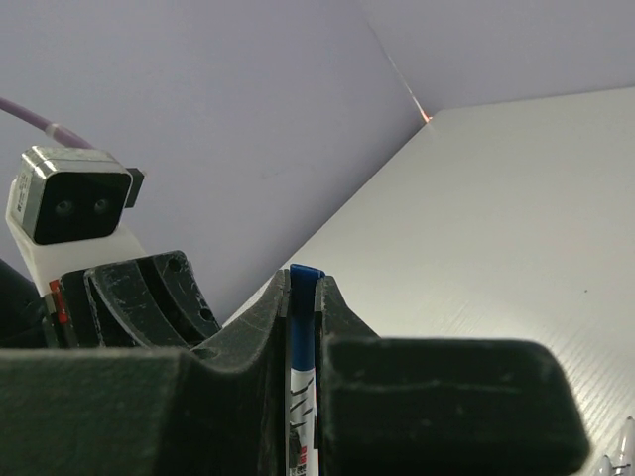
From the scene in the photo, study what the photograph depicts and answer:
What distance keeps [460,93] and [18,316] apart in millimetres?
802

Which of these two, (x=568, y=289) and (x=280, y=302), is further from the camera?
(x=568, y=289)

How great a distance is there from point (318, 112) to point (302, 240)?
0.27 m

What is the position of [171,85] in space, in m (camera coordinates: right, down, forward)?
(-0.270, -0.263, 0.680)

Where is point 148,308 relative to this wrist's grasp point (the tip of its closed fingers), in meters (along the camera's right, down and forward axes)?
(-0.080, 0.018, 0.032)

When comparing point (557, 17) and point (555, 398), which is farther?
point (557, 17)

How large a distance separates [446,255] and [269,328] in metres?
0.46

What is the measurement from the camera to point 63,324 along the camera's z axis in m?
0.17

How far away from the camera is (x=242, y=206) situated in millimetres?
779

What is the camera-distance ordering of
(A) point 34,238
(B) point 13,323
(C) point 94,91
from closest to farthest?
(A) point 34,238 < (B) point 13,323 < (C) point 94,91

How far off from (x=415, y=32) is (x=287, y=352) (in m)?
0.79

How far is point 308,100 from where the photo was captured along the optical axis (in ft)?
2.62

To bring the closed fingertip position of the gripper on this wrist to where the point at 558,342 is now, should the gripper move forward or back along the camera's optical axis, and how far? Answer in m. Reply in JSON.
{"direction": "forward", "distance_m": 0.196}

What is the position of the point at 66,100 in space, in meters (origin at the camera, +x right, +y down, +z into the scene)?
(-0.411, -0.215, 0.615)

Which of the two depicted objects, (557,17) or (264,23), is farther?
(264,23)

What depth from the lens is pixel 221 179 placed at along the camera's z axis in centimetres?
75.0

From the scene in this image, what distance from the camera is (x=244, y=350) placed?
7.7cm

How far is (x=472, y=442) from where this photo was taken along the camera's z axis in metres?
0.03

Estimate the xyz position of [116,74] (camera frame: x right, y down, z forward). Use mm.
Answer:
(-345, -266, 640)

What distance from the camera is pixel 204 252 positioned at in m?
0.76

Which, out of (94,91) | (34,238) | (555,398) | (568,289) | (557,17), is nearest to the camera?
(555,398)

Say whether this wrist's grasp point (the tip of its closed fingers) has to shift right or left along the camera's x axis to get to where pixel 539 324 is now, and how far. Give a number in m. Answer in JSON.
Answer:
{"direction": "right", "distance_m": 0.207}

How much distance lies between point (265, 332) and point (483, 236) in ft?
1.53

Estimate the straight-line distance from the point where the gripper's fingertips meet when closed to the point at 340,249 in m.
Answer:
0.54

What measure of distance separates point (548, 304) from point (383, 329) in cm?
18.8

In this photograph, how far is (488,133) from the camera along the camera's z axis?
67.7 centimetres

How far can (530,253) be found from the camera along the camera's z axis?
0.43 metres
